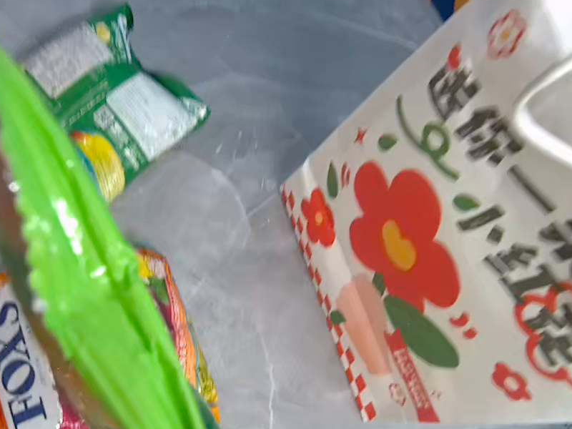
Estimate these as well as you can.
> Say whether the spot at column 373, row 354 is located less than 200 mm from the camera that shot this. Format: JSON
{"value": false}
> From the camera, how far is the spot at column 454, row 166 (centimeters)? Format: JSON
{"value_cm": 27}
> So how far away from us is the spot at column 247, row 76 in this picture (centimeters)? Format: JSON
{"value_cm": 49}
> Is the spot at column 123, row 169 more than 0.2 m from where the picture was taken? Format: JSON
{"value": true}
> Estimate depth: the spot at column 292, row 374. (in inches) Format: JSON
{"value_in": 16}
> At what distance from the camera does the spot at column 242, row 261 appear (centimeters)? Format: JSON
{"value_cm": 41}
